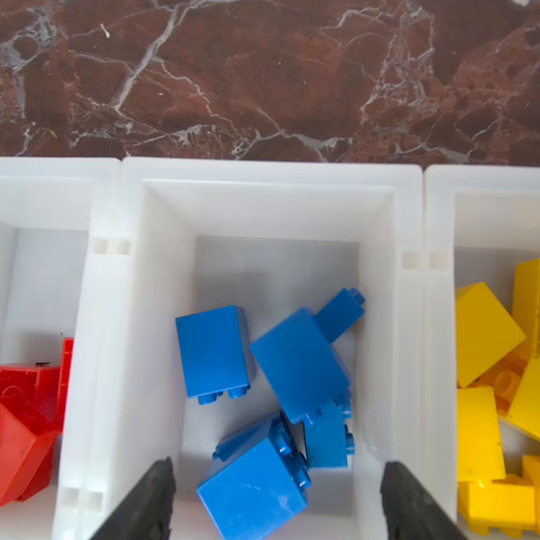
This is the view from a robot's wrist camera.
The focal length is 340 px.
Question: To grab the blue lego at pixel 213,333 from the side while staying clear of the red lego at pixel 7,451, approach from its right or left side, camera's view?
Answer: right

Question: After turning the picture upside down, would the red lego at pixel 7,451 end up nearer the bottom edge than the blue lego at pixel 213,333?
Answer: no

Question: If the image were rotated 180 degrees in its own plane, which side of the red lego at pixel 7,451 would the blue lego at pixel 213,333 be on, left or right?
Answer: left

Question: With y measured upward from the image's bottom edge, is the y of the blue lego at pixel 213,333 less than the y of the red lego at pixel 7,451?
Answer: no

